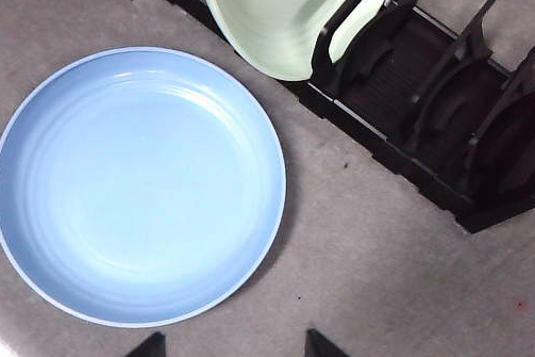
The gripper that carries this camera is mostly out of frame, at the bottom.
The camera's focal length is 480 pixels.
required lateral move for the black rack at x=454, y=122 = right
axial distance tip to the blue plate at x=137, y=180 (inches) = 9.4
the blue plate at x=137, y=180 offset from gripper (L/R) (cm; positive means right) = -7.1
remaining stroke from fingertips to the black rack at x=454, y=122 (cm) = 26.4
